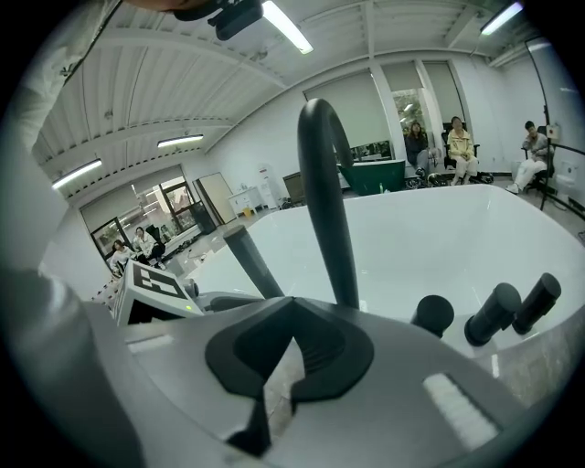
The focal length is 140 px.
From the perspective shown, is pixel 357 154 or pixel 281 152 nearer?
pixel 357 154

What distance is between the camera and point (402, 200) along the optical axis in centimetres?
57.8

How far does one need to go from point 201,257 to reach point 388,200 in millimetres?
2970

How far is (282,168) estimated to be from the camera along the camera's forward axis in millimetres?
3365

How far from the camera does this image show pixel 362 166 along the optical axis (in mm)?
2035

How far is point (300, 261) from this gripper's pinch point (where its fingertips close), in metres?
0.907

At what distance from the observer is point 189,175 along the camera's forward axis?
12.424 feet

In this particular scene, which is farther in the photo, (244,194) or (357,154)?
(244,194)

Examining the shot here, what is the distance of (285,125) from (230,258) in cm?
336.6

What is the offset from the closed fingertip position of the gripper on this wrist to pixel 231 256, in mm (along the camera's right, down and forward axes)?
(-316, 74, 557)

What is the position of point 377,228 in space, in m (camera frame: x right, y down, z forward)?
(0.452, -0.019, 0.689)

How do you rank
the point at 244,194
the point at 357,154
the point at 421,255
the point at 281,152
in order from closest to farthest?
1. the point at 421,255
2. the point at 357,154
3. the point at 281,152
4. the point at 244,194

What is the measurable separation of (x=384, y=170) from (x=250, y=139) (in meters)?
3.313

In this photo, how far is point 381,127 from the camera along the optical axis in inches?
84.75

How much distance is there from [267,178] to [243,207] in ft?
3.986

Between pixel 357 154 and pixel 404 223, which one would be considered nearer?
pixel 404 223

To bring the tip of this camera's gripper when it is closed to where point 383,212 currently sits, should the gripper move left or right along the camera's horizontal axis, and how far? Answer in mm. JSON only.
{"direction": "right", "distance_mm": 467}

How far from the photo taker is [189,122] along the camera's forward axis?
2.104 metres

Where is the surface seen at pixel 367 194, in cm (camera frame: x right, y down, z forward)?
(131.8, -67.7, 229.4)

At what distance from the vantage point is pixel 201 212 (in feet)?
12.749

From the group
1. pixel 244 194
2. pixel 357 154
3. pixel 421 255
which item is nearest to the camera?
pixel 421 255

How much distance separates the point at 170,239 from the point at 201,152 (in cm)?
317.3

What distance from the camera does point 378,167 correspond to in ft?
6.329

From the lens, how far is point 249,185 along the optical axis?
404.7 centimetres

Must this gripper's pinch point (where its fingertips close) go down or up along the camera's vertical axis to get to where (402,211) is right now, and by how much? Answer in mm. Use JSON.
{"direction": "up", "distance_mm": 154}

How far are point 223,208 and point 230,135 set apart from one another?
2.312 metres

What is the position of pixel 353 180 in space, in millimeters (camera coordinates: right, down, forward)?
(1042, -915, 2290)
